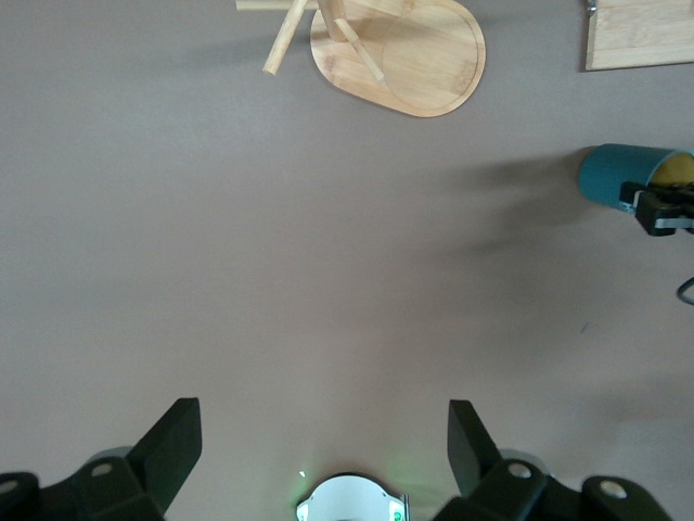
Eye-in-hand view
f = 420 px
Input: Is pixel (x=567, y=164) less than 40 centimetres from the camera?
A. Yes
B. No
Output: B
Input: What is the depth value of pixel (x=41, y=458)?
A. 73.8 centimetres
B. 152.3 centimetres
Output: A
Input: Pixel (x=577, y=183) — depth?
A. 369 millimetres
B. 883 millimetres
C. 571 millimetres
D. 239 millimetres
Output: C
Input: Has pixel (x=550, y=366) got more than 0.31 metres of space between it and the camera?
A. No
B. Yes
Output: B
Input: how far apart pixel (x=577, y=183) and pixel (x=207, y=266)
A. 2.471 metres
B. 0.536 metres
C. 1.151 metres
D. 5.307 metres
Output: B
